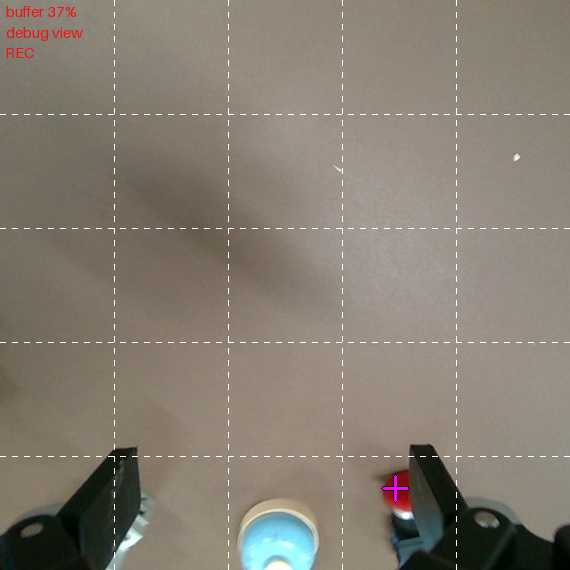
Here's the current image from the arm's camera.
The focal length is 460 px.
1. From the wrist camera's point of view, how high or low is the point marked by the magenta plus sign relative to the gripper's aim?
down by 11.8 centimetres
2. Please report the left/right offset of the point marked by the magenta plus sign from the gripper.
right by 8.4 centimetres
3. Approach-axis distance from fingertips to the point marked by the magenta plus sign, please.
17.7 centimetres
